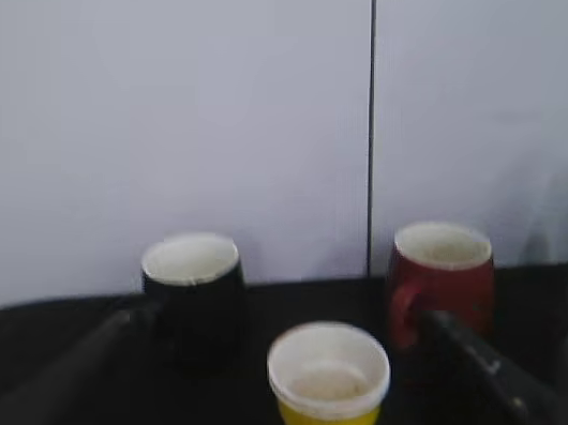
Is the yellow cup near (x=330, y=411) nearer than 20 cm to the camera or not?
no
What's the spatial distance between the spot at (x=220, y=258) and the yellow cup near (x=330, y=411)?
around 21.7 cm
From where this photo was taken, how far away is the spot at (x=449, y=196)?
around 55.3 cm
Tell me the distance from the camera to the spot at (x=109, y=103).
around 49.3 cm
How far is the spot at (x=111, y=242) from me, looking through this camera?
around 54.2 cm
